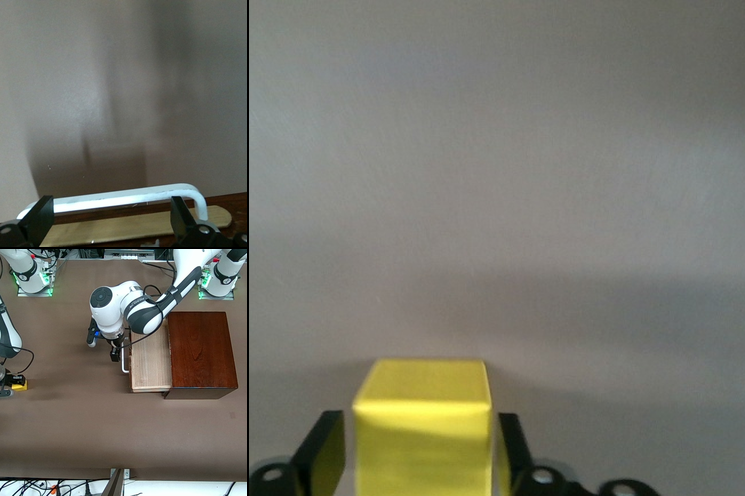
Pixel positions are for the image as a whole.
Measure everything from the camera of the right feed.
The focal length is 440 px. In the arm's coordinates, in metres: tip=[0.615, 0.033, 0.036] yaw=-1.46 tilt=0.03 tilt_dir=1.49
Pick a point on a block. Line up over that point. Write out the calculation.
Block: at (425, 458)
Where the gripper would land: (422, 436)
Offset right in the image ≈ 0.002 m
Offset up in the image ≈ -0.003 m
Image right, in the arm's axes = (cos(yaw), sin(yaw)) = (cos(-1.46), sin(-1.46)) = (0.111, -0.994)
Image up, in the arm's axes = (-sin(yaw), cos(yaw)) = (0.994, 0.111)
Move = offset right × image right + offset up × image up = 0.002 × (0.111, -0.994) + (-0.003) × (0.994, 0.111) = (-0.003, -0.002) m
Goal = tip + move = (0.615, 0.033) + (-0.003, -0.002) = (0.612, 0.031) m
Length of the move = √((-0.003)² + (-0.002)²) = 0.004 m
Already lined up (within 0.02 m)? 0.004 < 0.02, so yes
